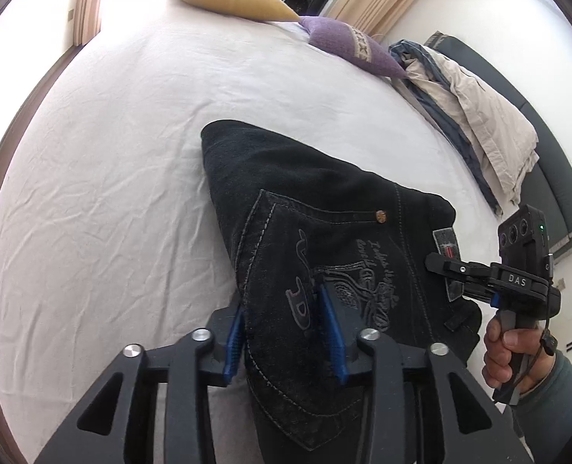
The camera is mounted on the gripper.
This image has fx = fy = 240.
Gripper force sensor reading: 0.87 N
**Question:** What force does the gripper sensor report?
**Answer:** 0.87 N

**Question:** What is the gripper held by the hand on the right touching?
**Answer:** It is touching the edge of a dark pair of pants.

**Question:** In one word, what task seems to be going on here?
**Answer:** Folding

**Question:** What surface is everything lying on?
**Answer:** A bed with a white sheet

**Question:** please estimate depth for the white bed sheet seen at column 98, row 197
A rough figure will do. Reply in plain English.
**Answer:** Somewhere near 13 cm.

